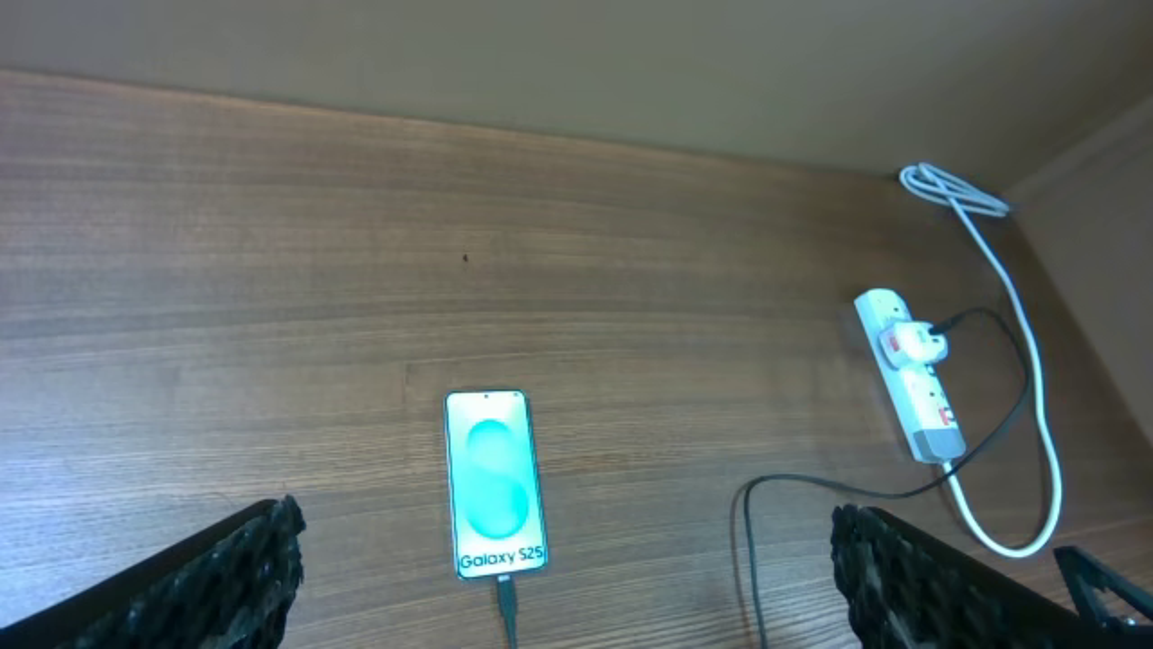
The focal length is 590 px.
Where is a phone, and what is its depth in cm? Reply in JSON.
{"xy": [494, 485], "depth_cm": 46.1}
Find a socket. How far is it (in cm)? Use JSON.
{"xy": [919, 397], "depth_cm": 63.4}
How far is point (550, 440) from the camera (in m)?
0.501
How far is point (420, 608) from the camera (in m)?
0.411
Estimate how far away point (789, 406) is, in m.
0.602
